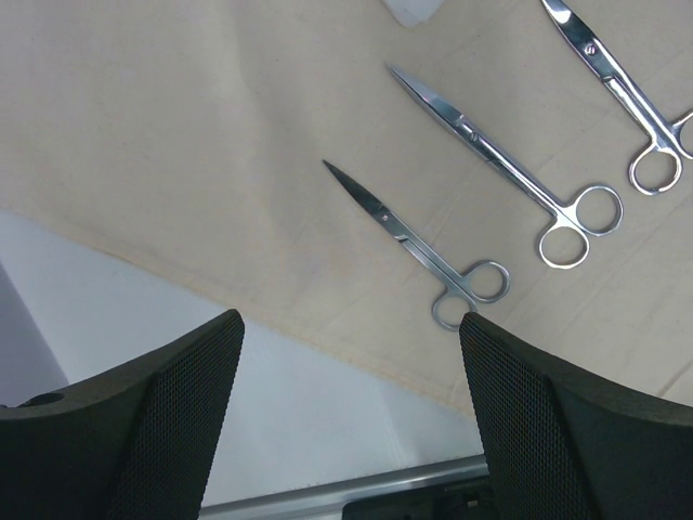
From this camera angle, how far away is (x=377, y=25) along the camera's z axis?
217 millimetres

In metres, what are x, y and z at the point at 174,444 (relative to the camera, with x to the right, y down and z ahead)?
(-0.040, 0.040, 0.093)

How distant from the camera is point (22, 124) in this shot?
0.790ft

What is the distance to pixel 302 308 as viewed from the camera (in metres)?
0.269

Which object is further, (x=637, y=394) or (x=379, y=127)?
(x=379, y=127)

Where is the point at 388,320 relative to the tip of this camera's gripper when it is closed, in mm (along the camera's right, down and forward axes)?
(23, 16, 120)

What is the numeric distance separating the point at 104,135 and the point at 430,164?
18.8 centimetres

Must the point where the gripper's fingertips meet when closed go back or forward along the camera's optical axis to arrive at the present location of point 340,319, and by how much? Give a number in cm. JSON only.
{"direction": "forward", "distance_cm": 12.1}

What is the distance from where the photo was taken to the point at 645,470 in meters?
0.056

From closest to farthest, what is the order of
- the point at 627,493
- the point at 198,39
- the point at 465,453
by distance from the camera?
the point at 627,493, the point at 198,39, the point at 465,453

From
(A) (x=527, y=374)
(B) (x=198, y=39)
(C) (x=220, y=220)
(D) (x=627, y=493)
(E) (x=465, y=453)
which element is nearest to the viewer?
(D) (x=627, y=493)

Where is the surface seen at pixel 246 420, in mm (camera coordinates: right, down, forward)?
(-77, 113, 301)

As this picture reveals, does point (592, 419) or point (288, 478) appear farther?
point (288, 478)

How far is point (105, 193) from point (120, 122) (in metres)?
0.043

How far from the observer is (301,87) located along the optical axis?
228 millimetres

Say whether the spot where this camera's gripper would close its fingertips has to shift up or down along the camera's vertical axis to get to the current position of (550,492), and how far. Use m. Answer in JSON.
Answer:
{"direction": "down", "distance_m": 0.024}

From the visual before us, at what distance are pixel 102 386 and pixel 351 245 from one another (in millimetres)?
184

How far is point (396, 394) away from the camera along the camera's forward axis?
0.288 m

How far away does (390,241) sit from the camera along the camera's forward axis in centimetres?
25.3

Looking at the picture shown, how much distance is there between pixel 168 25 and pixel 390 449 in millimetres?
300

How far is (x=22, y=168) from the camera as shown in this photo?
24.9 cm

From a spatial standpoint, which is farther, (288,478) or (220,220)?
(288,478)

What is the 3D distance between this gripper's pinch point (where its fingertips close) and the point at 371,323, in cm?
12.3

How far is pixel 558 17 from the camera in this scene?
0.693 feet

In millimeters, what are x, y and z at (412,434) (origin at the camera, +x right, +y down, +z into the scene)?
(41, 122, 299)

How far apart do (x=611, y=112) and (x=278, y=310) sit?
0.222 meters

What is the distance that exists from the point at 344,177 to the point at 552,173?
117mm
